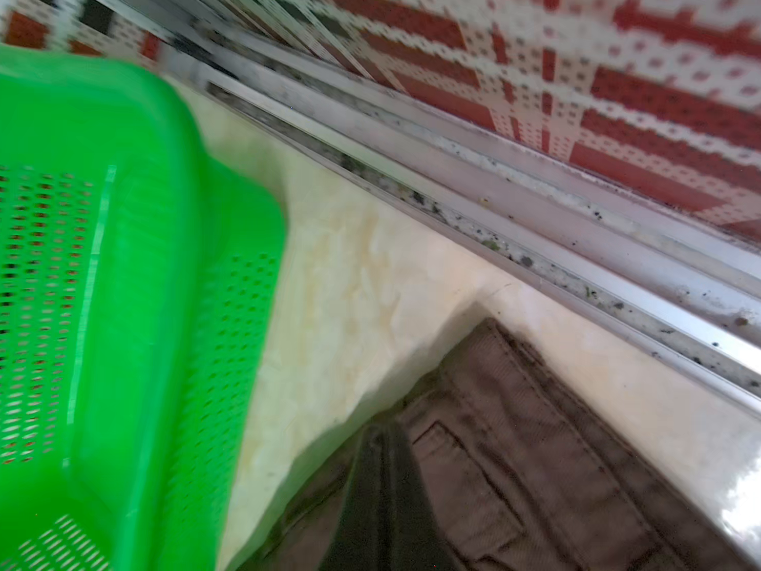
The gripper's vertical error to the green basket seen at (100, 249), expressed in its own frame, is 3.9 cm down.
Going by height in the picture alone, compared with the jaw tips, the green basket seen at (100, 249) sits higher.
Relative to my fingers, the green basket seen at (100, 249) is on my left.
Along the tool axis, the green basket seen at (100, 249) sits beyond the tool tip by 20.8 cm.
